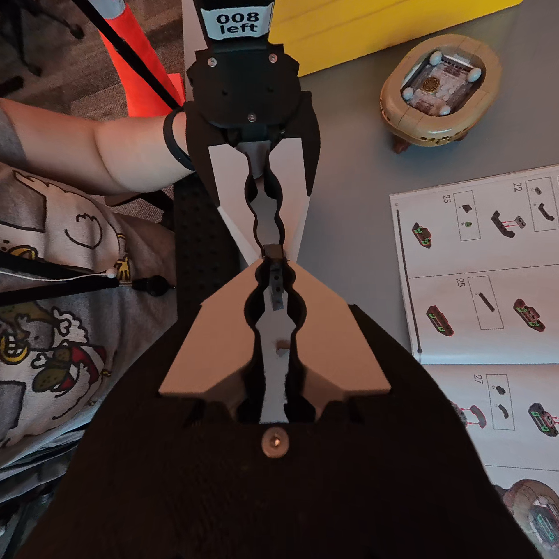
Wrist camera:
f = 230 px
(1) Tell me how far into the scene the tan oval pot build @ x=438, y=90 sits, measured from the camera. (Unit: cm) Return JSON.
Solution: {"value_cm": 23}
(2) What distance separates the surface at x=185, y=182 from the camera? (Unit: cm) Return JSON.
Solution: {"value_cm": 33}
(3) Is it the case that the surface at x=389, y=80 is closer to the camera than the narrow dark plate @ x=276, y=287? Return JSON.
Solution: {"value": false}
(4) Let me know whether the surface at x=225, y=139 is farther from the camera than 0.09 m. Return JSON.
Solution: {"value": true}
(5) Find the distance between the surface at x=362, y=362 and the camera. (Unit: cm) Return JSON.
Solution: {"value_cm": 7}
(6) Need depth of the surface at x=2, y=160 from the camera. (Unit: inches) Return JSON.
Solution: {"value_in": 11}
